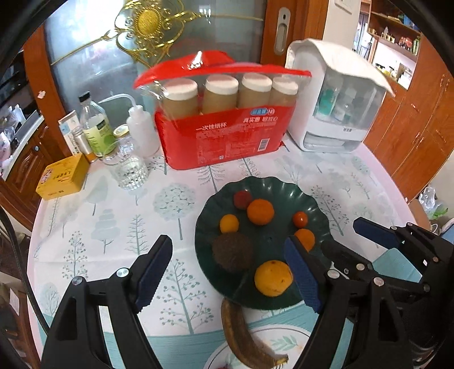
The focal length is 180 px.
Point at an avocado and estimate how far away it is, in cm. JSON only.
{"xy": [233, 251], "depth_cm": 22.1}
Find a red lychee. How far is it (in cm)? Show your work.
Position in the image: (242, 199)
Edge pixels: (236, 207), (247, 191)
Apparent span = sqrt((247 - 236)^2 + (207 - 191)^2) = 19 px
Real span ≈ 3.4 cm
Distance = focal length * real span / apparent span = 180 * 3.4 / 19 = 32.2 cm
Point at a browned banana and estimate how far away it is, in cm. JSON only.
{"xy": [247, 338], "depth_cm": 17.4}
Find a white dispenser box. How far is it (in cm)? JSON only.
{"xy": [338, 99], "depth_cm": 32.5}
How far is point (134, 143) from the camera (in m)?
0.340
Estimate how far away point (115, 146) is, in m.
0.373
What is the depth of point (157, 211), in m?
0.316
